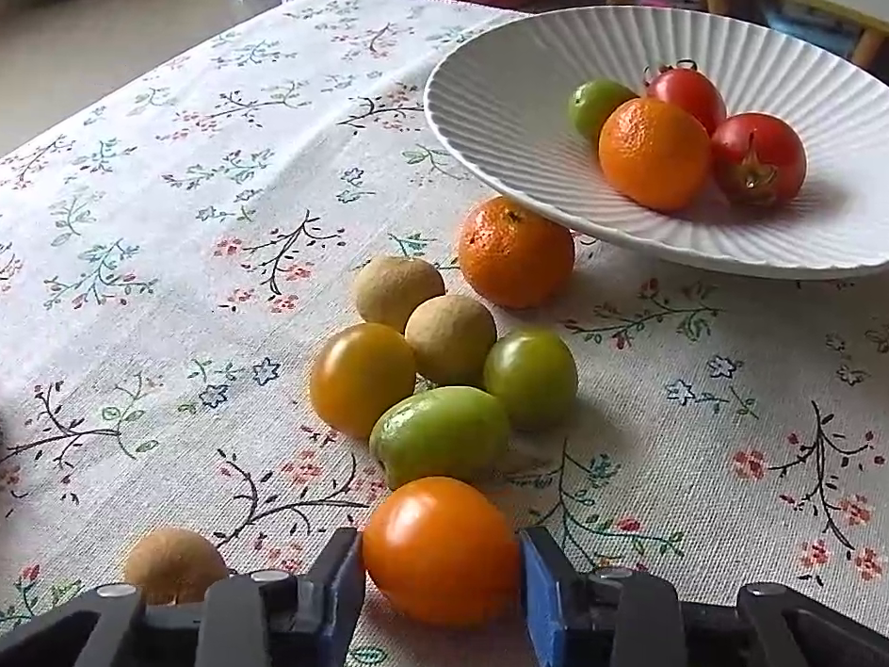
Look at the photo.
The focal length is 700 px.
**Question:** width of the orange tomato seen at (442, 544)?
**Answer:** 3.2 cm.

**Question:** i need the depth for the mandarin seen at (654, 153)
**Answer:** 22.3 cm.

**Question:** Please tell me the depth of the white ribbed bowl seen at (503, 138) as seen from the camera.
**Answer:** 24.4 cm.

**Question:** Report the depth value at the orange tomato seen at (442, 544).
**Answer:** 12.7 cm.

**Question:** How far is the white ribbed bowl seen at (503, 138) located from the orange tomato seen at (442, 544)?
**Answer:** 16.8 cm.

